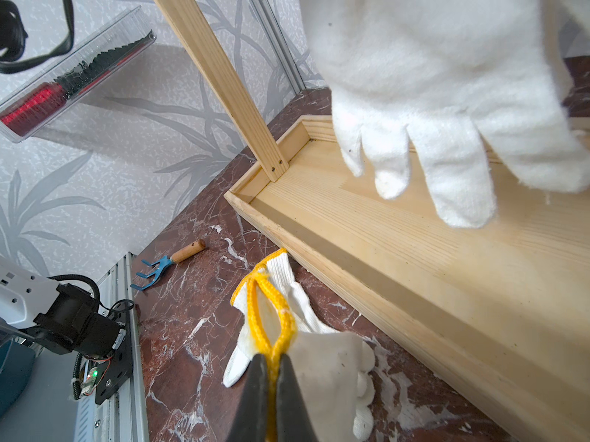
Tell me which of the spot at pixel (x=541, y=81) and the spot at pixel (x=260, y=16) sits nearer to the lens.
Answer: spot at pixel (x=541, y=81)
Estimate the camera's range to the spot at pixel (x=230, y=231). Answer in millimeters.
Answer: 501
Quick one: depth of the spot at pixel (x=174, y=288), in millimeters?
Answer: 472
Quick one: depth of the spot at pixel (x=86, y=293), in millimeters?
Answer: 402
Tell me which of the spot at pixel (x=96, y=366) and the spot at pixel (x=502, y=29) sits nearer to the lens.
Answer: spot at pixel (x=502, y=29)
How far apart, point to point, are the spot at pixel (x=174, y=288) and the spot at pixel (x=502, y=29), in millimeters?
Answer: 525
How far would I have to move to get from the spot at pixel (x=541, y=81) to the spot at pixel (x=86, y=293) in a straight line, in millimeters?
Answer: 580
Estimate the true distance between the spot at pixel (x=96, y=366) and the spot at pixel (x=260, y=16). Answer in millimeters.
Answer: 872
